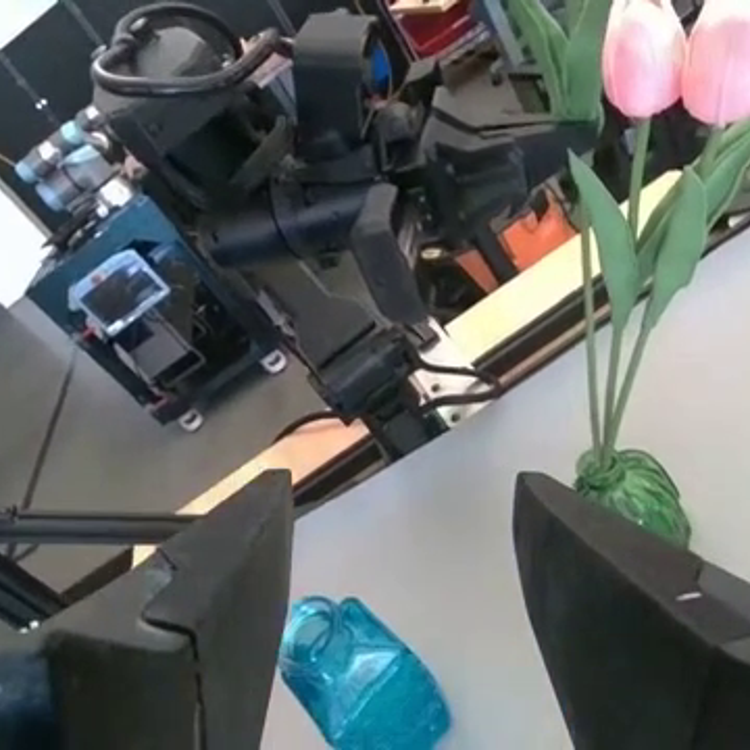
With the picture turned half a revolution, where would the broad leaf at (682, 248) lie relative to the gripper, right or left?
Left.

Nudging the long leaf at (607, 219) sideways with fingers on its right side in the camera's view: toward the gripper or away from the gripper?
Toward the gripper.

